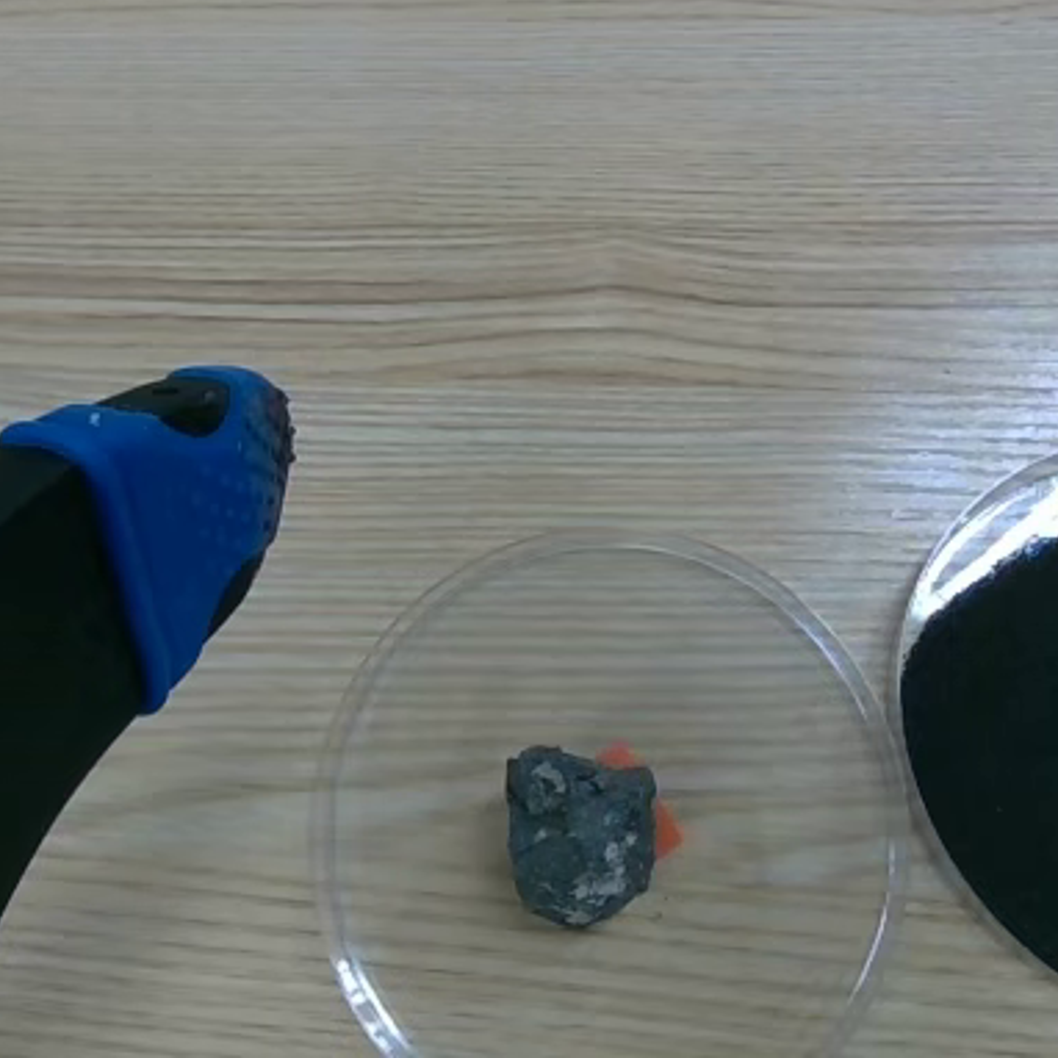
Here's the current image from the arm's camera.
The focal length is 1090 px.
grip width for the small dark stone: 22mm.
